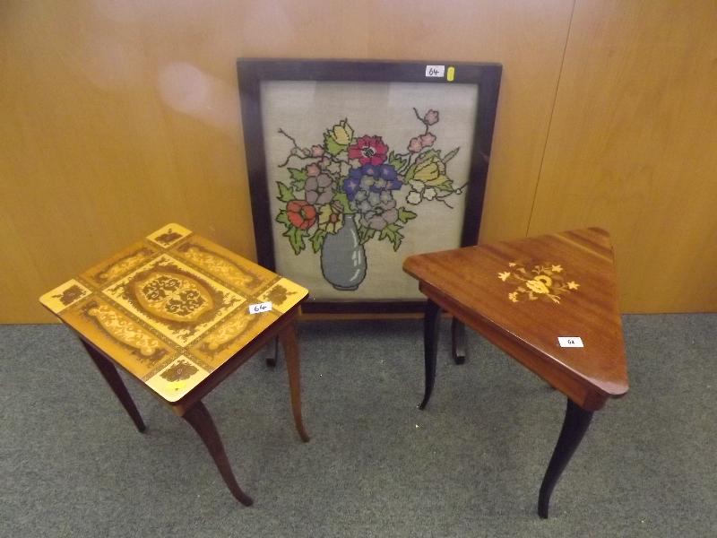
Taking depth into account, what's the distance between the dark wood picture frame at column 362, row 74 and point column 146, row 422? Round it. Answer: 0.9m
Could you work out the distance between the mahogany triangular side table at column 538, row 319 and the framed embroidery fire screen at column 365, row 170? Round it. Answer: 0.5m
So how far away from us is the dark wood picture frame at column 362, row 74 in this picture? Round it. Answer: 1.3m
